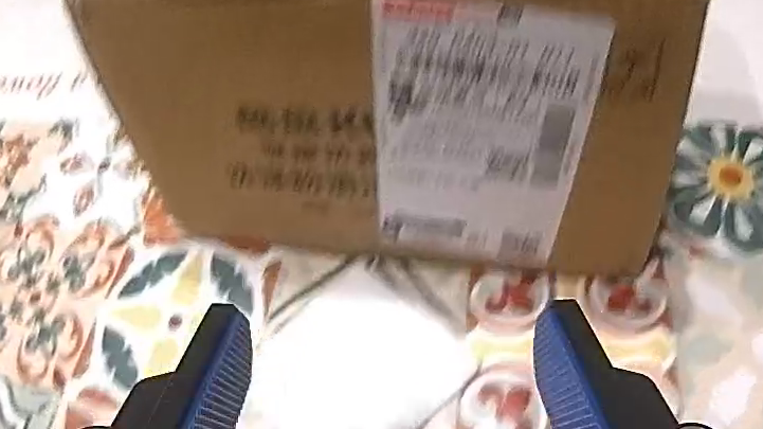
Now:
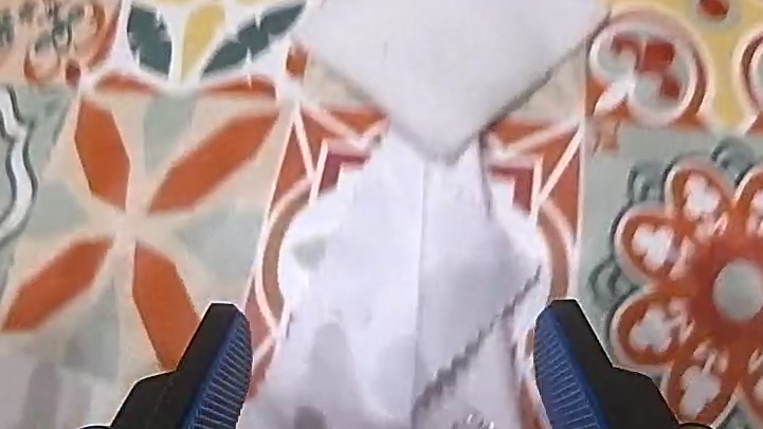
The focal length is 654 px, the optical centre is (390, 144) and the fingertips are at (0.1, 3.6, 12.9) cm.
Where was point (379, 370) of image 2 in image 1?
out of view
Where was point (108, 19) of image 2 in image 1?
[86, 336]
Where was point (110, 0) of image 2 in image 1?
[87, 317]
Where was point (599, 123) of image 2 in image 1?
out of view
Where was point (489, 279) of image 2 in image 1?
out of view
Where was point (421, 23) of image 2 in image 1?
[332, 375]
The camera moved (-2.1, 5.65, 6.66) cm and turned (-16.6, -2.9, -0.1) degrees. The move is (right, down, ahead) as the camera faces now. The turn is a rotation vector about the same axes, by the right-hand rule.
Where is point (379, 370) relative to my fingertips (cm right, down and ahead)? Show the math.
In image 1: out of view, so can't triangulate
Depth ~ 16.0 cm
Right of the camera ~ -0.3 cm
Down from the camera ~ 5.8 cm
From the fingertips = (right, down, depth) - fingertips = (-0.3, 5.8, 16.0) - (0.1, 3.6, 12.9) = (-0.4, 2.2, 3.1) cm
Would closing now pinch that exact spot? no
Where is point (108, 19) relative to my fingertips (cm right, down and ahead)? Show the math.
In image 1: (86, 336)
Lens distortion: too large to triangulate
Depth ~ 24.3 cm
Right of the camera ~ -11.4 cm
Down from the camera ~ -5.0 cm
From the fingertips = (right, down, depth) - fingertips = (-11.4, -5.0, 24.3) - (0.1, 3.6, 12.9) = (-11.5, -8.6, 11.4) cm
Would closing now pinch that exact spot? no
